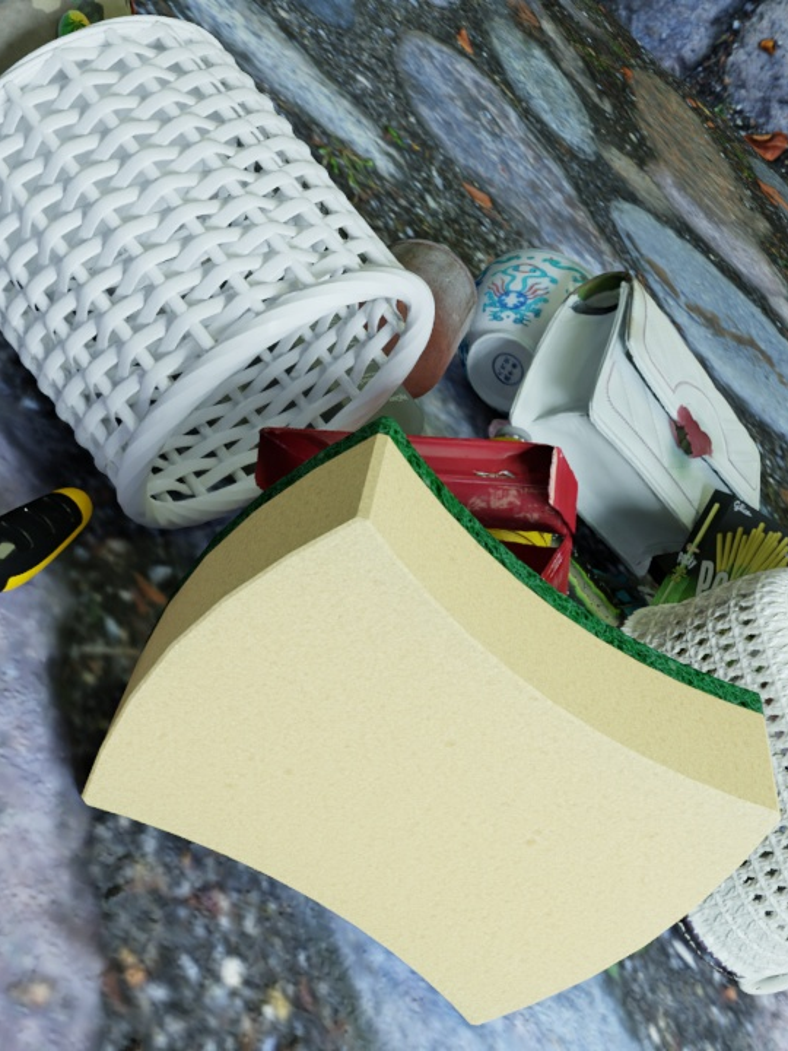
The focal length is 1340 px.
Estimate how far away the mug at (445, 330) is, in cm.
96.3
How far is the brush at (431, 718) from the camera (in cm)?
58.1
